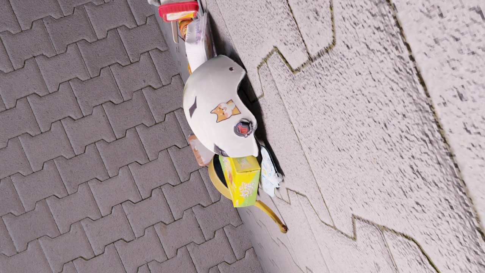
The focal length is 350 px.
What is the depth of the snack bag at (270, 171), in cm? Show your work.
Endpoints: (268, 150), (268, 195)
Actual size: about 12.1 cm
Size in the image = 195 - 150 = 45 px
Distance = focal length * actual size / size in the image = 350 * 12.1 / 45 = 94.1 cm
